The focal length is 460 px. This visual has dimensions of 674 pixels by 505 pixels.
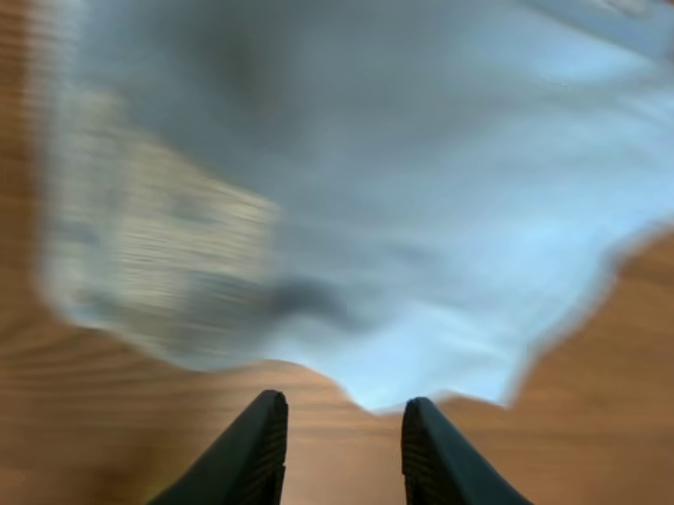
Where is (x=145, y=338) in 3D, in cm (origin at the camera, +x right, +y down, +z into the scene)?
(-10.0, 4.5, 24.0)

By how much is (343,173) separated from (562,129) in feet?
0.316

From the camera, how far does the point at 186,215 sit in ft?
0.687

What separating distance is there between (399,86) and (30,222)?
6.92 inches

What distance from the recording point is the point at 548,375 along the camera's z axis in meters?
0.255

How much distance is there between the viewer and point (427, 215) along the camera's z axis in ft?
0.692

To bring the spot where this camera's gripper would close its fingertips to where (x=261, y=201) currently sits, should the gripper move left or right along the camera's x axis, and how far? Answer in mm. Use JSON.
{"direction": "left", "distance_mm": 35}

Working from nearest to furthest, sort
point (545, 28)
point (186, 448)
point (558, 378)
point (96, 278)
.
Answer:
point (545, 28), point (96, 278), point (558, 378), point (186, 448)

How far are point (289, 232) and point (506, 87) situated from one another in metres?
0.112

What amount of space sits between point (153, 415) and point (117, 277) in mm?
93

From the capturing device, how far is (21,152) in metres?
0.196

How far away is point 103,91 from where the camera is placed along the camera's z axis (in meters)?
0.185

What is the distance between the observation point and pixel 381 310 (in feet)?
0.767

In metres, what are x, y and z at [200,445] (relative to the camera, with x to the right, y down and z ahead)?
(-0.083, 0.117, 0.276)

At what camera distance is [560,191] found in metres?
0.206

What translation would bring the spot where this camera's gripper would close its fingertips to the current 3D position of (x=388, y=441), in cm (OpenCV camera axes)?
(3.0, 8.1, 18.2)

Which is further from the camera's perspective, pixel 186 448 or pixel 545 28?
pixel 186 448

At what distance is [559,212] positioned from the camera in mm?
211

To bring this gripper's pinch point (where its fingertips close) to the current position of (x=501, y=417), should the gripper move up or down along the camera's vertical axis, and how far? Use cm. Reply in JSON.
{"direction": "down", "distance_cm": 6.5}

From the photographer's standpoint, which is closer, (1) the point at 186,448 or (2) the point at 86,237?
(2) the point at 86,237

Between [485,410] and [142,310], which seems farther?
[485,410]

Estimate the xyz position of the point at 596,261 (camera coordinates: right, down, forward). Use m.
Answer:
(0.129, 0.005, 0.223)

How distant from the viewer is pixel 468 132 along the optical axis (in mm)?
194

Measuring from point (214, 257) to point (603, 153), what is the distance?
0.602 ft

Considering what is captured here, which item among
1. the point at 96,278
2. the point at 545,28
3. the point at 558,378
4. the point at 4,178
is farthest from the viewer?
the point at 558,378

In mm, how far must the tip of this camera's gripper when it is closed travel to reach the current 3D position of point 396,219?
129

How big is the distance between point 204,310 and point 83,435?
0.121 meters
